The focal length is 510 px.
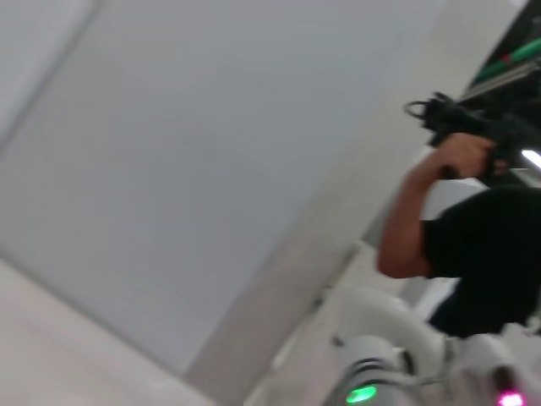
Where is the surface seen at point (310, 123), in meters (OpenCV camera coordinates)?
(0.063, -0.112, 0.710)

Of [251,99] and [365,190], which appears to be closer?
[251,99]

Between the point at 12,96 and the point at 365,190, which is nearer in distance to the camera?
the point at 12,96

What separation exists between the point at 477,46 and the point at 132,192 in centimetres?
85.0

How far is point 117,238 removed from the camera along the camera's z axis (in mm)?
697

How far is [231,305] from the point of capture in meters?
0.752

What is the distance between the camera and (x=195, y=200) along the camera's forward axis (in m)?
0.703

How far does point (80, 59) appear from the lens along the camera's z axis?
26.47 inches

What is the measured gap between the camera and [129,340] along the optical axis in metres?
0.722

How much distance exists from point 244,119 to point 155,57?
0.141 metres

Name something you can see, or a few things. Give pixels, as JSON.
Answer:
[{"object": "person", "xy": [473, 220]}]

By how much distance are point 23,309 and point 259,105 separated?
397 mm

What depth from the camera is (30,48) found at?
25.26 inches

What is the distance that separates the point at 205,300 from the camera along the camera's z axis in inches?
28.20

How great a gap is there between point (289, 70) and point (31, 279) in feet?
1.474

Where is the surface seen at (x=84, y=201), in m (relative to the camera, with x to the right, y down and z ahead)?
(-0.239, -0.005, 0.689)

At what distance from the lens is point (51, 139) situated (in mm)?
678
